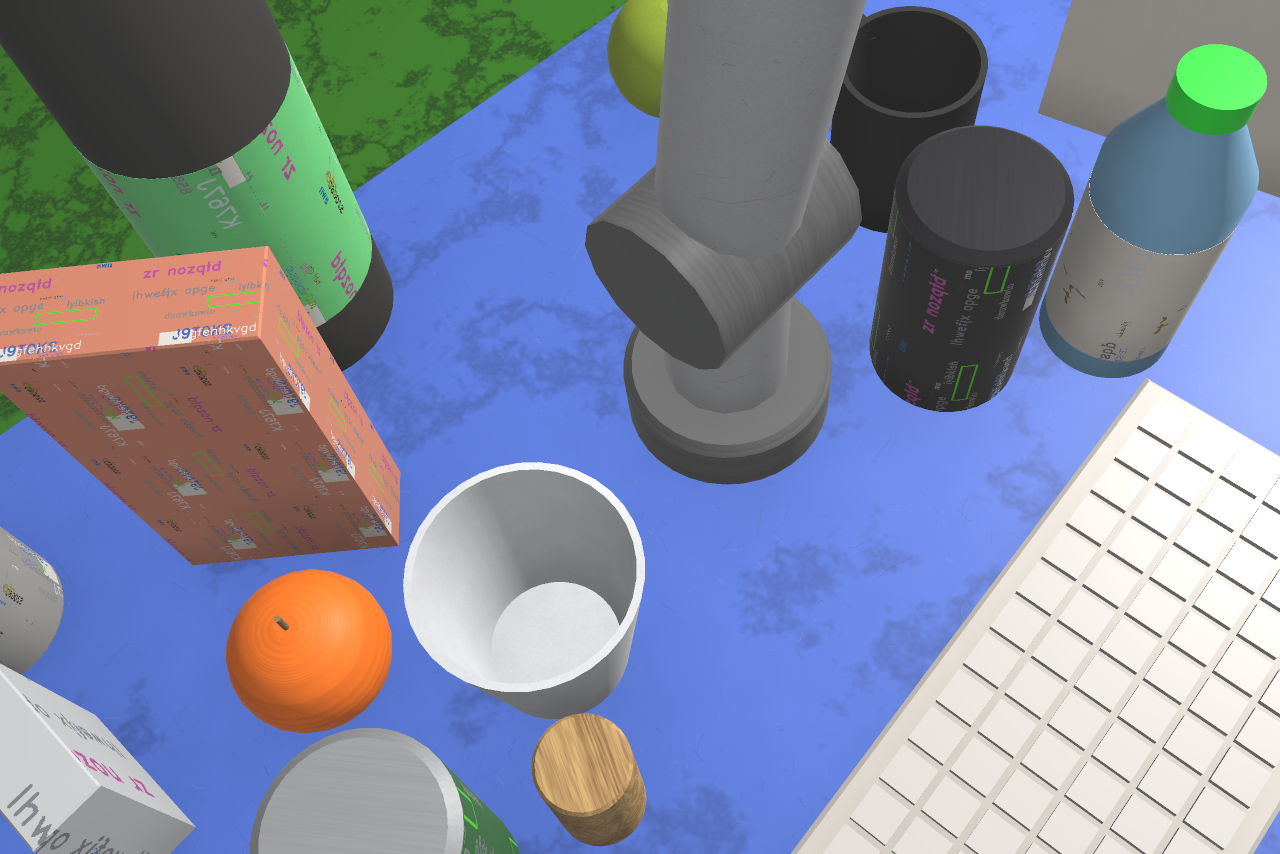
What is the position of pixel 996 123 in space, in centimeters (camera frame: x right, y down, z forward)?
(18.1, -15.4, 63.2)

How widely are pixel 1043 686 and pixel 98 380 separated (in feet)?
1.188

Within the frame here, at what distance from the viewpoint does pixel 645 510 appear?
55.0 cm

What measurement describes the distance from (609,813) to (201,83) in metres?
0.289

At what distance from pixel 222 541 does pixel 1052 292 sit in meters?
0.378

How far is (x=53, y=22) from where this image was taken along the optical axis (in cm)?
38.8

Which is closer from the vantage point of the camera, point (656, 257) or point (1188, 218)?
point (656, 257)

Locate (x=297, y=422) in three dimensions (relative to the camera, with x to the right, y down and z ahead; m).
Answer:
(-0.122, -0.002, 0.444)

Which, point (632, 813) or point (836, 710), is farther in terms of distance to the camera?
point (836, 710)

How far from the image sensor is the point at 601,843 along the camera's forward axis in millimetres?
479

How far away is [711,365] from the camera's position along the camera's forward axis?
0.454 meters

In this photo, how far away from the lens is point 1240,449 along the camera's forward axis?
20.58 inches

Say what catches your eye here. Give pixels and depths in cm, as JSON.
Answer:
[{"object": "cylinder", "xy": [589, 779], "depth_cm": 43.2}, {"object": "can", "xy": [966, 264], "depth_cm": 45.6}]

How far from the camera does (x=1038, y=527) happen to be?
1.698 feet

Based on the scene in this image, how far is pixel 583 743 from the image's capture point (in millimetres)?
438

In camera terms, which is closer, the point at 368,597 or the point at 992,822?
the point at 992,822

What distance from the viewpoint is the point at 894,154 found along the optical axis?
0.555 metres

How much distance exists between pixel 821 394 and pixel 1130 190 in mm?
146
